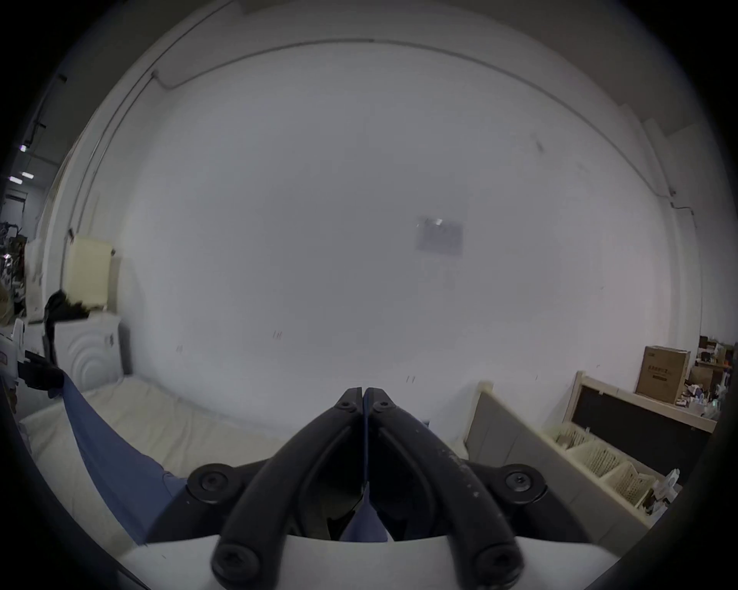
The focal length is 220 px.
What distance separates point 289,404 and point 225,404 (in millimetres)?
386

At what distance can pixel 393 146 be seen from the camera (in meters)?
0.937

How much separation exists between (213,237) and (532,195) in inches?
70.30

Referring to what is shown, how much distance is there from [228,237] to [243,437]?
95.1 cm

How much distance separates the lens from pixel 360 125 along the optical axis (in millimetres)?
931

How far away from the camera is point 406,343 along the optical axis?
937 millimetres

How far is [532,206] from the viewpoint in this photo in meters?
0.954

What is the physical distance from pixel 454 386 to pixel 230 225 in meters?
1.357

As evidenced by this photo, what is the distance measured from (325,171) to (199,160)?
2.917 feet

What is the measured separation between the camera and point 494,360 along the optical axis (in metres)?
0.943

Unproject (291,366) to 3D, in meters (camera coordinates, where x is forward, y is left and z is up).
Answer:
(0.919, 0.355, -0.321)

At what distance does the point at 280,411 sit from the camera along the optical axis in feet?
2.978

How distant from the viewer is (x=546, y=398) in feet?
3.093

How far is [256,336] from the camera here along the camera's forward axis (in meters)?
0.919

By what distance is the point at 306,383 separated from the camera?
0.918 metres

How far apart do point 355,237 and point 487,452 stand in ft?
3.467

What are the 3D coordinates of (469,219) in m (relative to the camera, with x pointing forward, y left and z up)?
(0.949, -0.487, 0.372)

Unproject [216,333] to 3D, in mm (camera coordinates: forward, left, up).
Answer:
(915, 767, -191)
